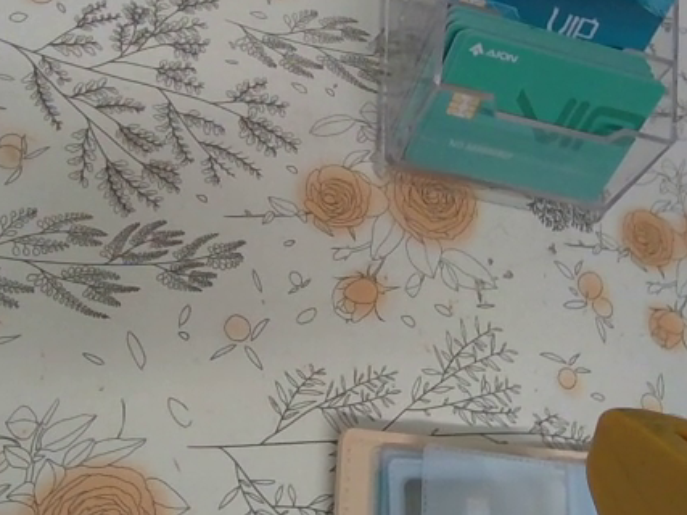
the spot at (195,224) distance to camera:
22.5 centimetres
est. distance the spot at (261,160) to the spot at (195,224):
3.7 centimetres
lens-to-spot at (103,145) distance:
21.9 centimetres
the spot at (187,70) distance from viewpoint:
24.0 centimetres
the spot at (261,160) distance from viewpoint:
24.1 centimetres
